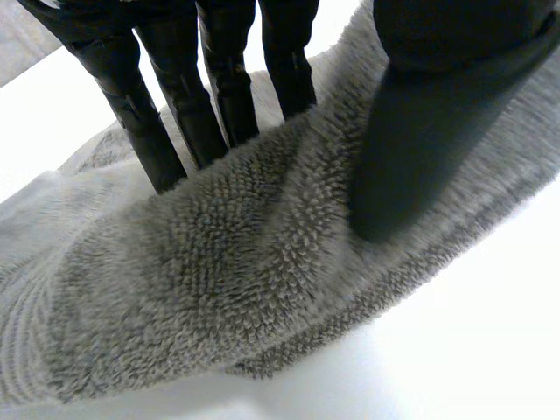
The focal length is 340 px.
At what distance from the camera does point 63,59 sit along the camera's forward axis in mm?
527

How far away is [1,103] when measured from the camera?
19.05 inches

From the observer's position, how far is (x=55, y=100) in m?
0.447

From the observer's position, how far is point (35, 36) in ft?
1.769

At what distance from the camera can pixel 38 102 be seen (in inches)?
17.96
